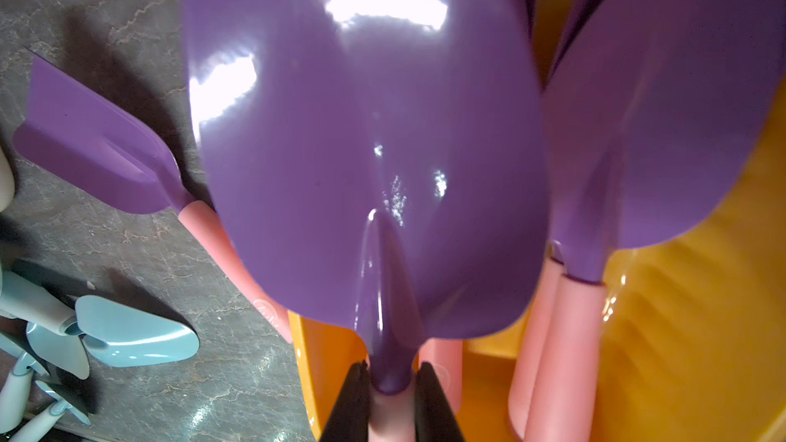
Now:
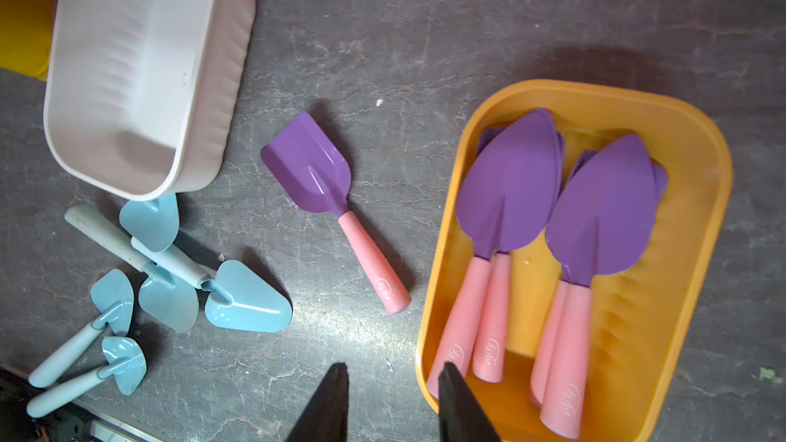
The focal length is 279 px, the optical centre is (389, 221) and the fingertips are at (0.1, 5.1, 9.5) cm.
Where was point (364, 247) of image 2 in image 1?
[227, 256]
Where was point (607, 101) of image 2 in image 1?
out of view
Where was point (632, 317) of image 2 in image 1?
[677, 311]
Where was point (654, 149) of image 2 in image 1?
out of view
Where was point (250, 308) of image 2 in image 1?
[140, 343]
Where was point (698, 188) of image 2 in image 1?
out of view
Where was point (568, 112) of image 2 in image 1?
out of view
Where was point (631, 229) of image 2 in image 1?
[700, 153]
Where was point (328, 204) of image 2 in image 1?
[163, 196]
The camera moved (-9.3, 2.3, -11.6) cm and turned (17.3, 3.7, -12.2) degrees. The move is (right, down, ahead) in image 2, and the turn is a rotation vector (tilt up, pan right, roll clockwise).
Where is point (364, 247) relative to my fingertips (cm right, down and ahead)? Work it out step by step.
In image 1: (227, 256)
Lens distortion: small
Without the rotation = (227, 256) rotated by (-17.3, -3.7, 12.2) degrees = (176, 308)
Parallax in x = 176 - 364 = -188 px
Pixels from centre = 176 - 389 = -213 px
Depth = (focal length * move right - pixels from centre * move ahead) / parallax = (279 * (-9.3) - (-213) * (-11.6)) / (-188) = (-2594.7 - 2470.8) / (-188) = -5065.5 / (-188) = 26.9 cm
Right of the camera ≈ -2.4 cm
Down from the camera ≈ 2.2 cm
From the fingertips = (right, down, depth) - fingertips = (-2.4, 2.2, 26.9) - (0.1, 5.1, 9.5) = (-2.5, -2.9, 17.4) cm
Is that point where the fingertips would close? no
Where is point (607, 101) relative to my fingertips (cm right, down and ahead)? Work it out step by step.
In image 1: out of view, so can't triangulate
Depth ≈ 18.5 cm
Right of the camera ≈ 14.5 cm
Down from the camera ≈ -7.5 cm
From the fingertips = (right, down, depth) - fingertips = (14.5, -7.5, 18.5) - (0.1, 5.1, 9.5) = (14.4, -12.6, 9.0) cm
Is that point where the fingertips would close? no
